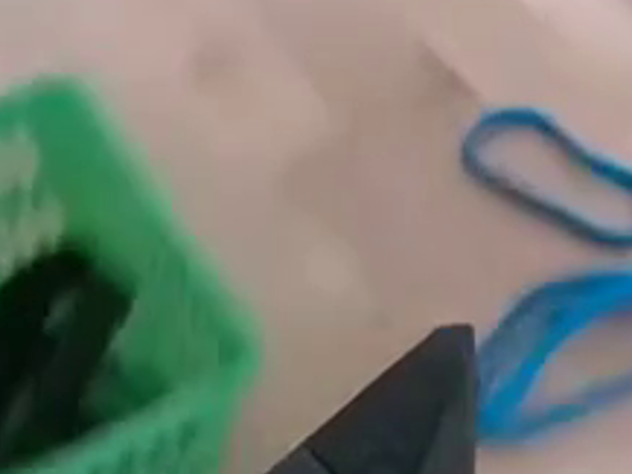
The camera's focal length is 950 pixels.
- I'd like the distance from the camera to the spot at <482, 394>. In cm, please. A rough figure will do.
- 25 cm
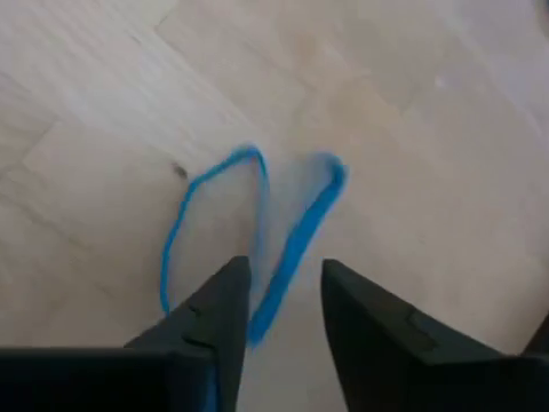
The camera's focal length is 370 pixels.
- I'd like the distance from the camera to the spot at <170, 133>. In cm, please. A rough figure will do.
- 14 cm
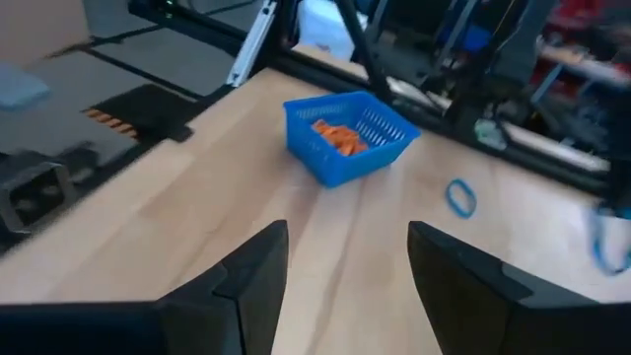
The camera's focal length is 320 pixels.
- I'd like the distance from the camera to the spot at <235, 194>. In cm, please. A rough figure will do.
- 32 cm
